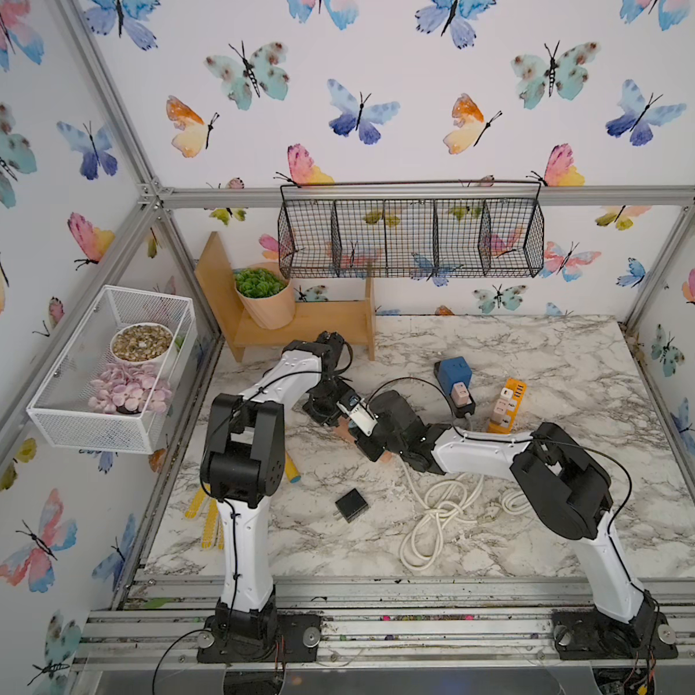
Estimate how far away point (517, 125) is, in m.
0.87
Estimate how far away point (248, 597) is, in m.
0.63
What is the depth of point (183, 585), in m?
0.83
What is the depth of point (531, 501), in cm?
56.7
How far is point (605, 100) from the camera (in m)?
0.84
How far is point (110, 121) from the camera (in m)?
0.81
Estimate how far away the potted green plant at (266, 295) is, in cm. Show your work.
Opposite edges: (236, 295), (295, 295)
Real span ≈ 13.8 cm
Span in the image = 295 - 236 = 59 px
Focal length ≈ 440 px
Distance = focal length · real span / span in the image = 440 · 13.8 / 59 = 102.9 cm
